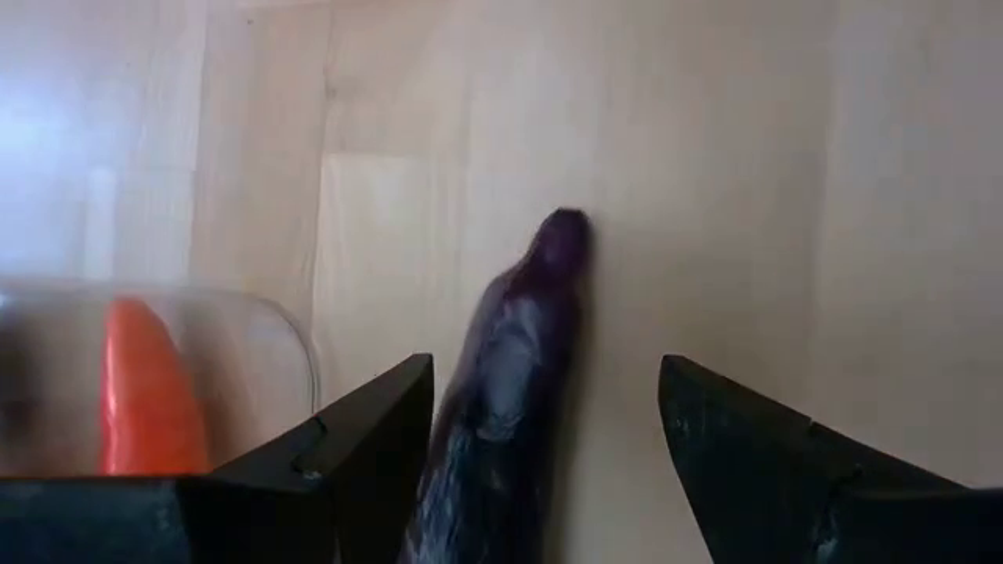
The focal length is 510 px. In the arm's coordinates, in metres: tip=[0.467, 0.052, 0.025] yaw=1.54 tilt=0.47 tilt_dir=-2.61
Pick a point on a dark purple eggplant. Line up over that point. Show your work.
Dark purple eggplant: at (478, 519)
Going straight down, the gripper lands at: (558, 371)
Error right in the picture: about -0.017 m
Error up in the picture: about -0.032 m
Picture right, in the arm's axes = (cos(yaw), sin(yaw)) = (cos(1.54), sin(1.54)) = (0.031, 1.000)
Picture up, in the arm's axes = (-sin(yaw), cos(yaw)) = (-1.000, 0.031)
Move = error right * picture right + error up * picture up = -0.017 * (0.031, 1.000) + (-0.032) * (-1.000, 0.031) = (0.031, -0.018) m
Goal = tip + move = (0.467, 0.052) + (0.031, -0.018) = (0.498, 0.034) m
Length of the move = sqrt(0.031^2 + (-0.018)^2) = 0.036 m
Lined up to begin with (within 0.02 m)? 0.036 >= 0.02, so no
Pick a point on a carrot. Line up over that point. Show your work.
Carrot: at (151, 412)
Going straight down, the gripper lands at: (558, 371)
Error right in the picture: about -0.117 m
Error up in the picture: about -0.015 m
Picture right, in the arm's axes = (cos(yaw), sin(yaw)) = (cos(1.54), sin(1.54)) = (0.031, 1.000)
Picture up, in the arm's axes = (-sin(yaw), cos(yaw)) = (-1.000, 0.031)
Move = error right * picture right + error up * picture up = -0.117 * (0.031, 1.000) + (-0.015) * (-1.000, 0.031) = (0.011, -0.117) m
Goal = tip + move = (0.467, 0.052) + (0.011, -0.117) = (0.478, -0.065) m
Length of the move = sqrt(0.011^2 + (-0.117)^2) = 0.118 m
Lined up to begin with (within 0.02 m)? 0.118 >= 0.02, so no
